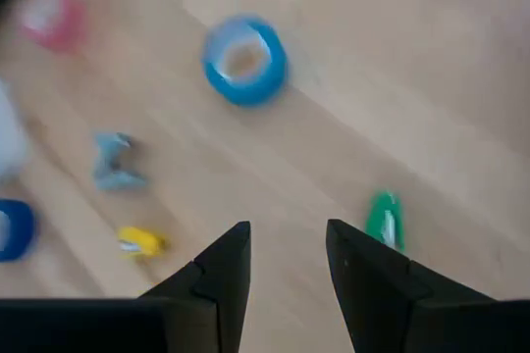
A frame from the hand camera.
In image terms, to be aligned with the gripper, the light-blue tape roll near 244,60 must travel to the right.
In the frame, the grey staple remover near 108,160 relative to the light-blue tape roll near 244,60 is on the left.
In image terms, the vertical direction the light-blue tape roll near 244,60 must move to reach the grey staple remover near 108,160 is down.
